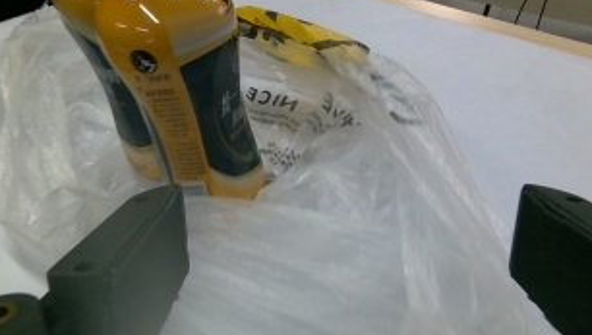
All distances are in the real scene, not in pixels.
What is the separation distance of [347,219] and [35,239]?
7.28 inches

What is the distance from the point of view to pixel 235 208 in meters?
0.229

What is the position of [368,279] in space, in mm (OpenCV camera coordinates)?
(36, 56, 207)

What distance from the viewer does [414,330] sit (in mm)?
189

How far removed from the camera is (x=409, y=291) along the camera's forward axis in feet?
0.659

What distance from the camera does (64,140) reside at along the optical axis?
11.89 inches

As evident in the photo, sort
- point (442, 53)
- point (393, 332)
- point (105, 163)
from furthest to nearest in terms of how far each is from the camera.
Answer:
point (442, 53)
point (105, 163)
point (393, 332)

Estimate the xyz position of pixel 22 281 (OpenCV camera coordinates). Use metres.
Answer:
(-0.151, 0.063, 0.234)

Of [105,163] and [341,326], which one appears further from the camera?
[105,163]

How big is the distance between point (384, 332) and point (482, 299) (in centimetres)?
5.1

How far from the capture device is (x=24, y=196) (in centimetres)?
27.6

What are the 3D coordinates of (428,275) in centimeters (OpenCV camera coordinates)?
(6.6, 5.4, 20.5)

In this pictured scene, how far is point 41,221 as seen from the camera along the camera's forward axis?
260 mm

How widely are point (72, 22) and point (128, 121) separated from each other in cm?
5.3

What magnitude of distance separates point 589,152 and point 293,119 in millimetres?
198

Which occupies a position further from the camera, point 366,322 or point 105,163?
point 105,163

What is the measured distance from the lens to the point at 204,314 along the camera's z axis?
0.204m

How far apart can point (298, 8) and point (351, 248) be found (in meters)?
0.339

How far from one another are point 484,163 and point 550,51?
0.177 metres

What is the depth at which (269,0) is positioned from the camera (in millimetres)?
494

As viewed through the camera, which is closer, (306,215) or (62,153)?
(306,215)

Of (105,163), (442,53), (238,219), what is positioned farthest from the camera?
(442,53)

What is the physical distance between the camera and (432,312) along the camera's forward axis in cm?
19.3
